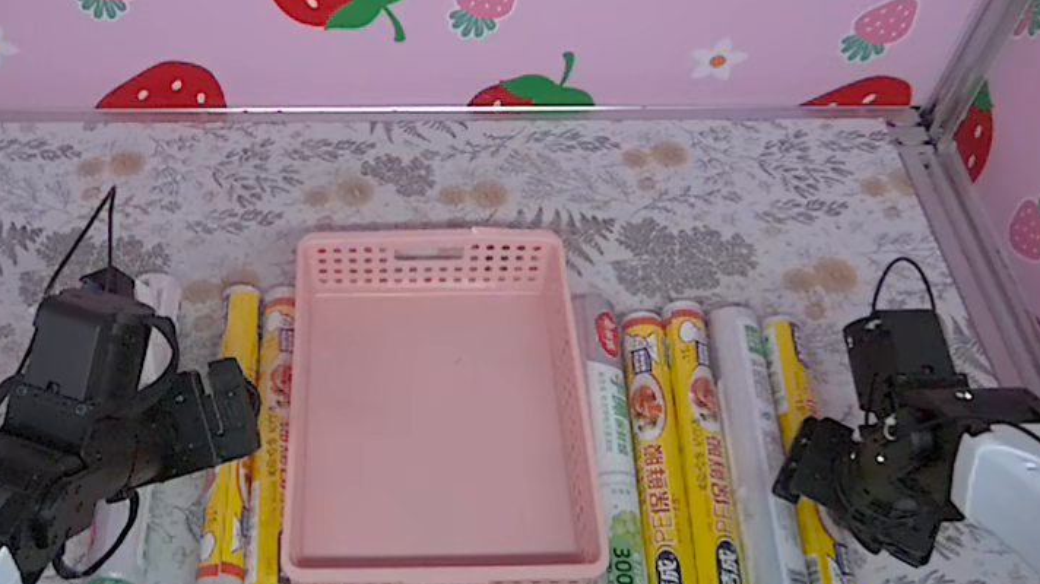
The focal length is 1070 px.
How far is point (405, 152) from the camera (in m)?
1.210
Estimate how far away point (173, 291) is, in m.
1.033
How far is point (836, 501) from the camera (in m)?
0.797
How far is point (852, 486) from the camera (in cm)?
76.8
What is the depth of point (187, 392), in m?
0.700
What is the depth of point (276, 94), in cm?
126.4
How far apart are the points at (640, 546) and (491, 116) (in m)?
0.560
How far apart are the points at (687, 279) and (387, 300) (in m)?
0.311
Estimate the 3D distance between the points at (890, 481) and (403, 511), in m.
0.386
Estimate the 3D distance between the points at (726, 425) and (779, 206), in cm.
31.0
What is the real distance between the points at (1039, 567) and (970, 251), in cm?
66.7
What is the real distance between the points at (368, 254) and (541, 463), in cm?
25.4
